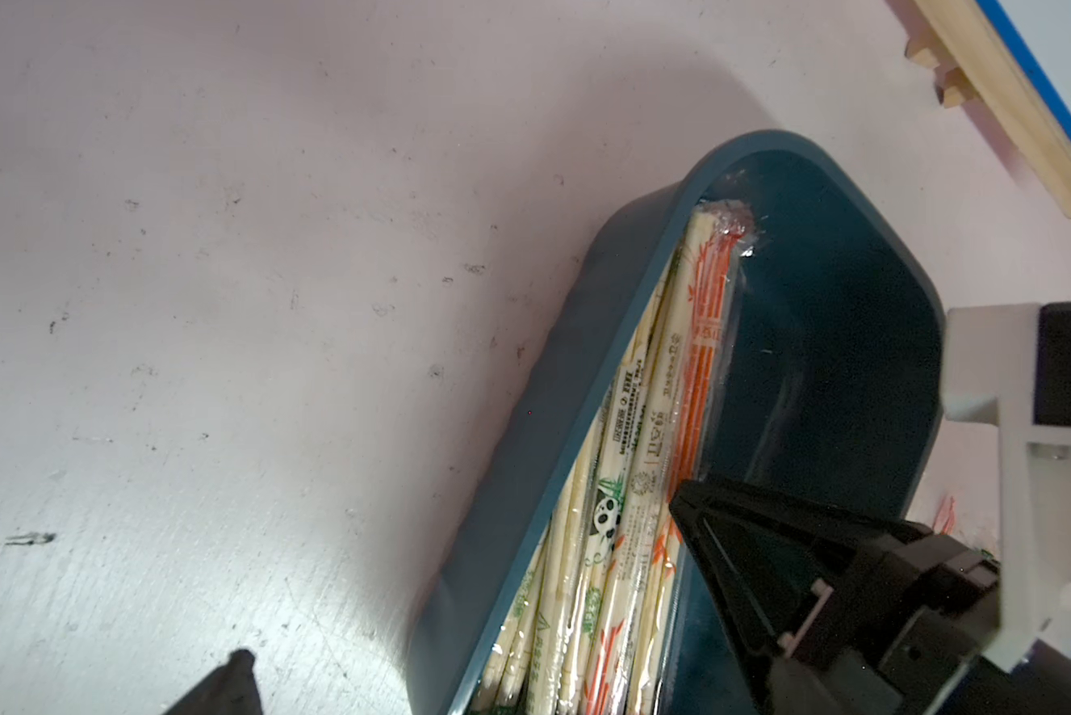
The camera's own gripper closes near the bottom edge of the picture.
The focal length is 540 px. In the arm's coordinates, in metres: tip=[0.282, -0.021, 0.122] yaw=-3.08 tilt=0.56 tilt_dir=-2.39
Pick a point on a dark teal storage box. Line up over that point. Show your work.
Dark teal storage box: pixel (830, 410)
Where the gripper would land: (374, 509)
Error right in the picture: about 0.209 m
Error up in the picture: about 0.020 m
Picture right, in the arm's axes = (cos(yaw), sin(yaw)) = (cos(-3.08), sin(-3.08)) = (-0.998, -0.062)
Picture up, in the arm's axes = (-sin(yaw), cos(yaw)) = (0.062, -0.998)
Move = error right * picture right + error up * picture up = 0.209 * (-0.998, -0.062) + 0.020 * (0.062, -0.998) = (-0.207, -0.033) m
Target = tip + move = (0.282, -0.021) + (-0.207, -0.033) = (0.075, -0.054) m
Distance to move = sqrt((-0.207)^2 + (-0.033)^2) = 0.210 m
Lined up already (within 0.02 m)? 0.210 >= 0.02, so no
